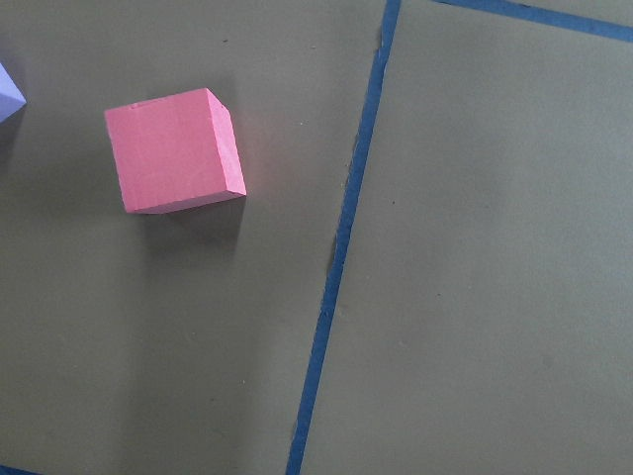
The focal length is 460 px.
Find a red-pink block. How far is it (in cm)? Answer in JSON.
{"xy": [173, 149], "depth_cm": 26.4}
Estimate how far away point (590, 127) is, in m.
0.318
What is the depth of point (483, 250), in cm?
32.3
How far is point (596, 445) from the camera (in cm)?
32.6
